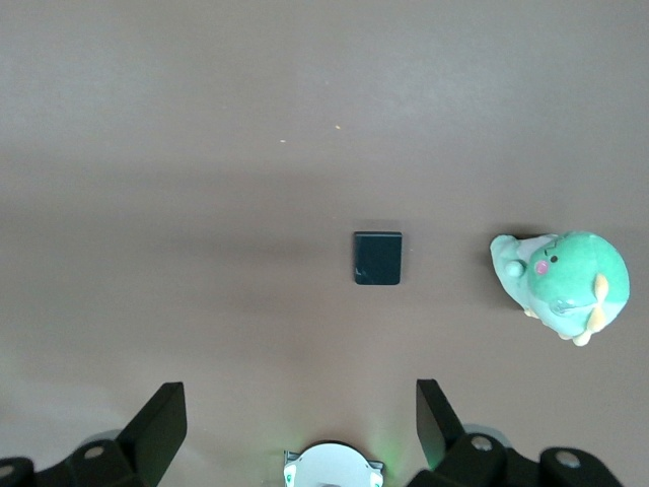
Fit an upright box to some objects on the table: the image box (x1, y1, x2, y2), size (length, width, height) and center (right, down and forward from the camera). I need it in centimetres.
- teal plush toy: [491, 231, 630, 346], [11.8, 9.3, 17.7], [28.9, 3.1, 50.2] cm

